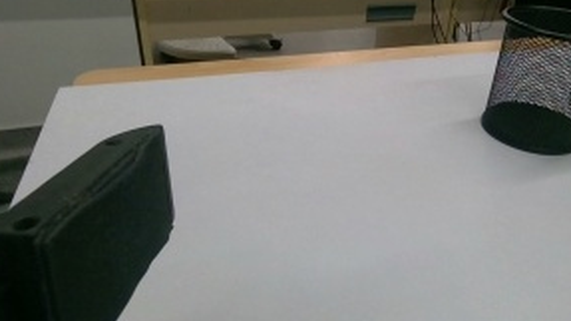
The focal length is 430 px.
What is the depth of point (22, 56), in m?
1.262
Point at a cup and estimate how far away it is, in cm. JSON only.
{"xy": [560, 40], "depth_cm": 29.9}
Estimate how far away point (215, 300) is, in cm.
20.6
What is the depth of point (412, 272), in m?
0.230
